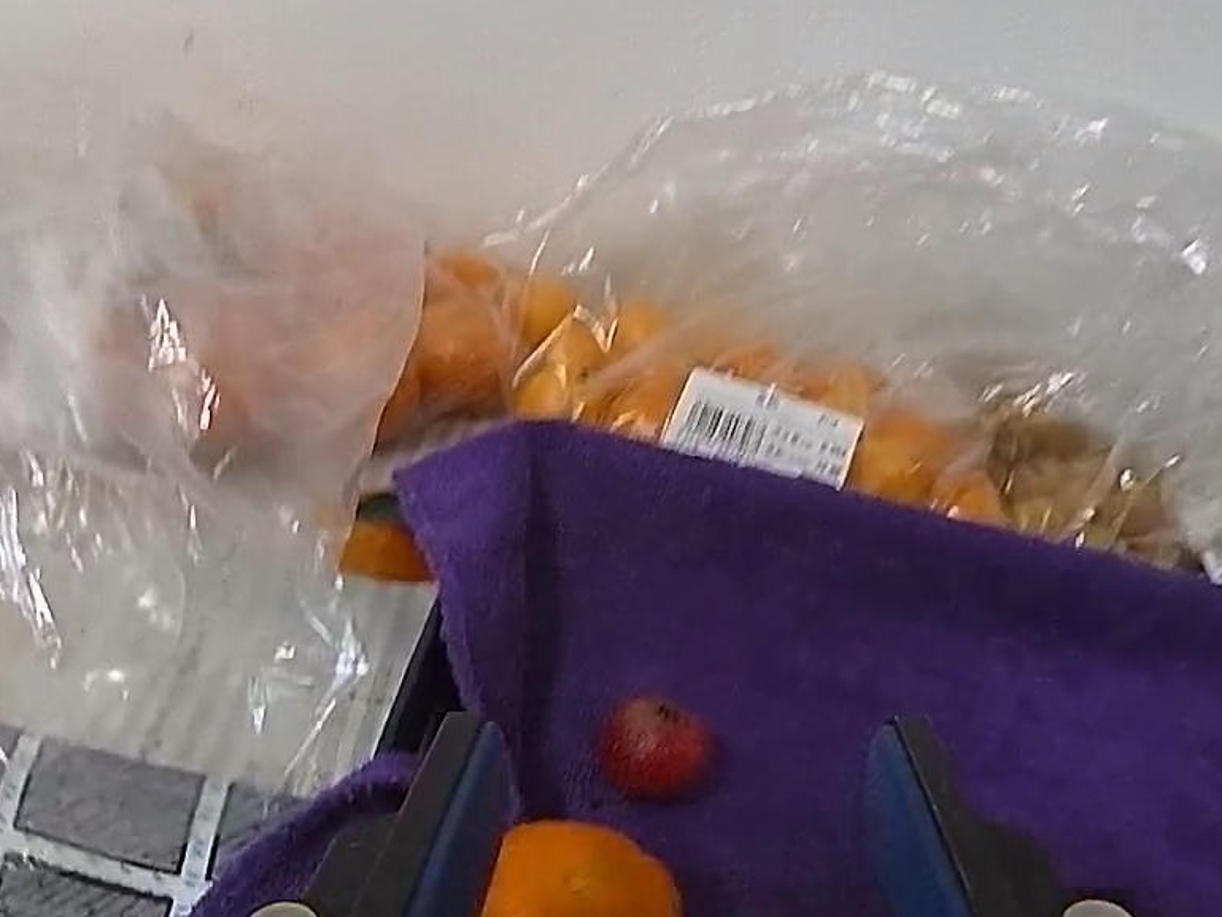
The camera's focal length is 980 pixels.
- Which direction, right or left, gets the purple towel at x=1017, y=657 over to the small red fruit at x=652, y=750? Return JSON.
- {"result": "left"}
- Does the small red fruit at x=652, y=750 measure less than 1.3 centimetres in width? Return JSON.
- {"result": false}
